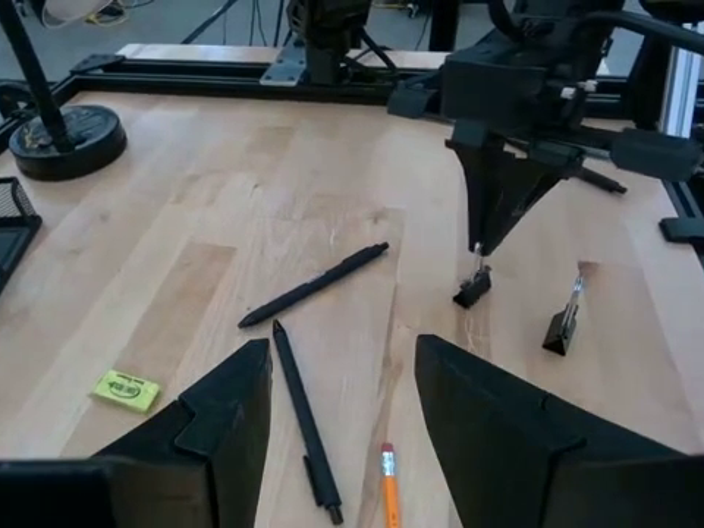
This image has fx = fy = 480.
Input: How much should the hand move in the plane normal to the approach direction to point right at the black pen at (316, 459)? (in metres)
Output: right by 0.001 metres / down by 0.142 metres
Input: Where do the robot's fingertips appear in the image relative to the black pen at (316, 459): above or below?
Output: above
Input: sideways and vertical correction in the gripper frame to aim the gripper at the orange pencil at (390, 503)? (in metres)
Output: right by 0.041 metres / down by 0.152 metres
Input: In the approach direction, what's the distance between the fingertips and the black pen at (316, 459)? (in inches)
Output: 4.9 inches
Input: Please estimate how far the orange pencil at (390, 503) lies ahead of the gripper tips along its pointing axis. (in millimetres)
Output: 102 millimetres
